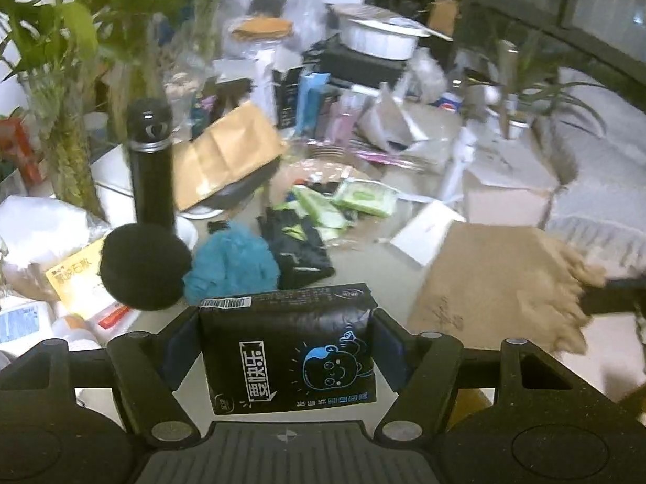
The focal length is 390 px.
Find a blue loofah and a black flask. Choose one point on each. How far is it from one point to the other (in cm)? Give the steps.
Blue loofah: at (235, 263), depth ~ 45.9 cm
Black flask: at (148, 117), depth ~ 44.8 cm
Offset in the image plane ~ 21.1 cm
Depth offset = 45.9 - 44.8 = 1.1 cm
Total distance = sqrt(offset in the image plane**2 + depth offset**2) = sqrt(21.1**2 + 1.1**2) = 21.1 cm
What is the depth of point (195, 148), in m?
0.622
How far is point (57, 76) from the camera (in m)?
0.416
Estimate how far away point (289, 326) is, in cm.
12.7
